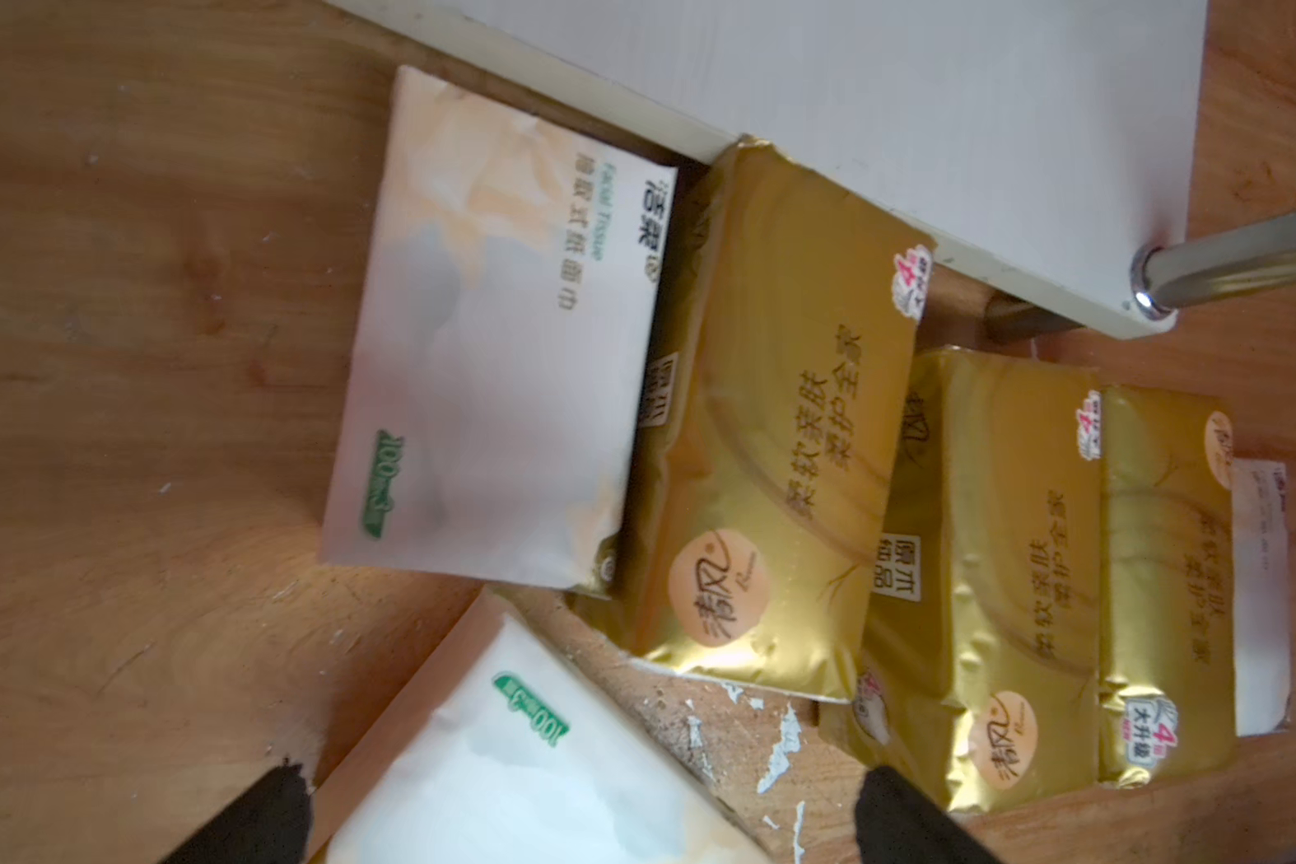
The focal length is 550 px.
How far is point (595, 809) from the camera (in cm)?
16.7
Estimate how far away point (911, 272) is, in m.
0.185
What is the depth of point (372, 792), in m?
0.150
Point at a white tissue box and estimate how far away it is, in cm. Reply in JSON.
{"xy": [524, 217], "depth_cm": 16.2}
